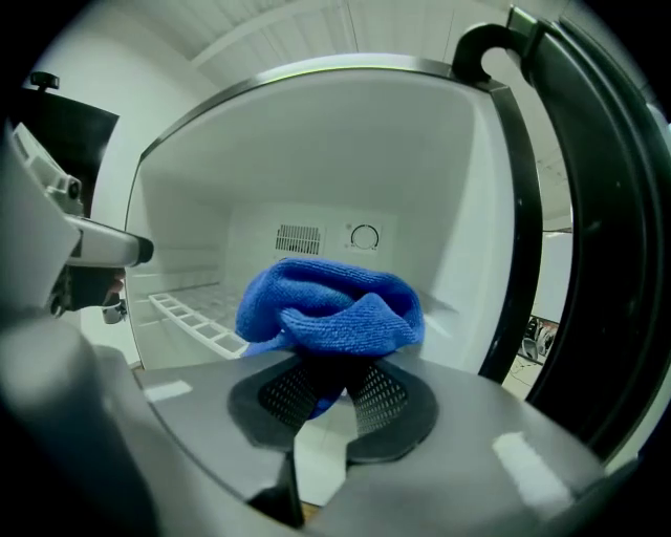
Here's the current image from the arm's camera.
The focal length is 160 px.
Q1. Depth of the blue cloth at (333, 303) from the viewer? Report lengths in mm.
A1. Approx. 79 millimeters

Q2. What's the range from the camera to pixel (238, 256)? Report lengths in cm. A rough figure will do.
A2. Approx. 31 centimeters

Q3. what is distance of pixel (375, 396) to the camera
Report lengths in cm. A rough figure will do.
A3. Approx. 7 centimeters

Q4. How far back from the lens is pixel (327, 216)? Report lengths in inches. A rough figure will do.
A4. Approx. 10 inches

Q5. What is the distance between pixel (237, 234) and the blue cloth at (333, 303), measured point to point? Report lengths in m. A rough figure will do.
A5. Approx. 0.33 meters

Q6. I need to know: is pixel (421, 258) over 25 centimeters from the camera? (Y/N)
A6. N

